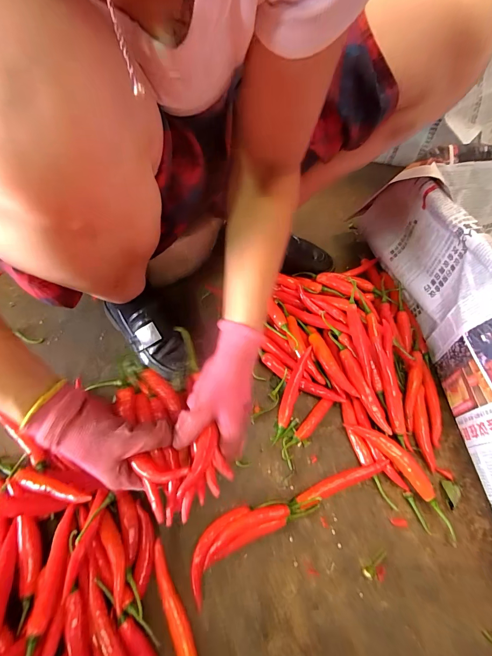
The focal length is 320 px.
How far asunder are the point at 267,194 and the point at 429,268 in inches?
13.58

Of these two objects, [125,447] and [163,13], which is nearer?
[163,13]

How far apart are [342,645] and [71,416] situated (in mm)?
405

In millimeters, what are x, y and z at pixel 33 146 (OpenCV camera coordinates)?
(-107, -92, 159)

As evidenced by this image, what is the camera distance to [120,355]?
0.553 meters

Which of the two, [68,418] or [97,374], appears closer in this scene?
[68,418]

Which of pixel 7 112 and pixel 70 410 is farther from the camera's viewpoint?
pixel 70 410

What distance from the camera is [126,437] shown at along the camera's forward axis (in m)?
0.304

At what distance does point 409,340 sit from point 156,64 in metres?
0.526

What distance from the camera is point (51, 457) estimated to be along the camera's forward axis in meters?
0.447

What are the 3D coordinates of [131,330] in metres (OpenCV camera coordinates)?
(-0.187, 0.004, 0.512)

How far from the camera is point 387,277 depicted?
0.642 m

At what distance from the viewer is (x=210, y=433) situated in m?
0.337

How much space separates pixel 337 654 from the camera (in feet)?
1.183

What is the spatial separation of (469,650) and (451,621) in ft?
0.089

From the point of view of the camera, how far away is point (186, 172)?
11.88 inches

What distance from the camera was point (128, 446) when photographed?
0.998 ft

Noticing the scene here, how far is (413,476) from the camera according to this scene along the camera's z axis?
439mm

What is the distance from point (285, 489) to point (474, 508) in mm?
268

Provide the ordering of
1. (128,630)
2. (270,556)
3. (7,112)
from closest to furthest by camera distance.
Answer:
(7,112), (128,630), (270,556)

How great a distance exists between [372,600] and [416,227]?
21.09 inches

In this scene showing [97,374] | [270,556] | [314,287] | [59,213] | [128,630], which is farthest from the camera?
[314,287]

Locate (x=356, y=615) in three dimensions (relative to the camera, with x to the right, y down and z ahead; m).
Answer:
(0.134, 0.349, 0.382)
